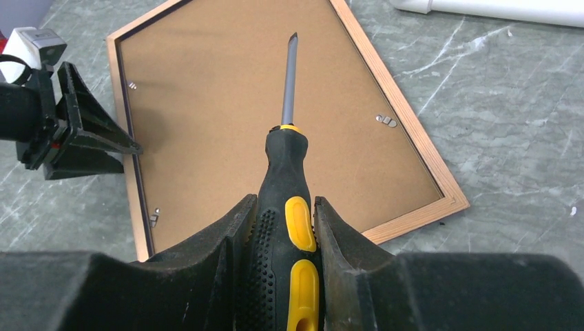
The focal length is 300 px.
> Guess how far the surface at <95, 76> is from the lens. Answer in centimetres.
47.3
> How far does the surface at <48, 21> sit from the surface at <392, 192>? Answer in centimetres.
68.7
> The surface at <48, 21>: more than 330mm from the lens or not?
yep
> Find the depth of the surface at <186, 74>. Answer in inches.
16.0
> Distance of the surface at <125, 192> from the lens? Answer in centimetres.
38.9
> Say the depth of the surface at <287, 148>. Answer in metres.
0.131
